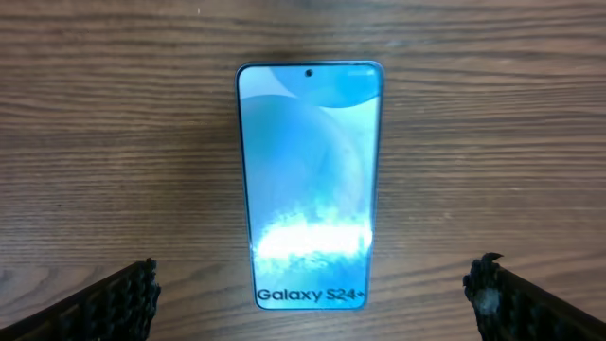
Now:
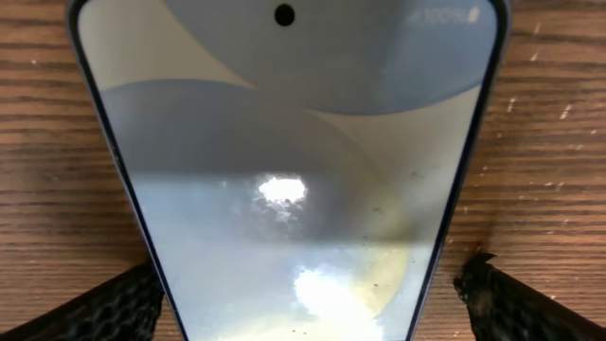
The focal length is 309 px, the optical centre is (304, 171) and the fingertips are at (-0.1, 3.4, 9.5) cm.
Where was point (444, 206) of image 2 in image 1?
[375, 151]
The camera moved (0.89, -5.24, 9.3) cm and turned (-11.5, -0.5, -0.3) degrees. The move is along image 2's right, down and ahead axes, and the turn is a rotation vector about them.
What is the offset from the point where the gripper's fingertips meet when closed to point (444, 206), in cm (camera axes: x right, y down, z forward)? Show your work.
Match in image 1: (375, 151)
Lens distortion: small
Without the rotation = (375, 151) rotated by (11.5, 0.5, 0.3) degrees = (381, 87)
Parallax in y = 87 - 206 = -119 px
Pixels from centre = 87 - 171 = -84 px
Depth = (focal length · move down - pixels from centre · move ahead) / parallax = (309 · (-5.24) - (-84) · 9.3) / (-119) = (-1619.16 - (-781.2)) / (-119) = -837.96 / (-119) = 7.0 cm
Right of the camera = (x - centre x) · depth / focal length = (444 - 304) · 7.0 / 309 = 3.2 cm
Down from the camera = (y - centre y) · depth / focal length = (206 - 171) · 7.0 / 309 = 0.8 cm
Offset = (right, down, depth) - fingertips = (3.2, 0.8, 7.0) - (-0.1, 3.4, 9.5) = (3.3, -2.6, -2.5) cm
If I closed now, would that point be between the fingertips? no
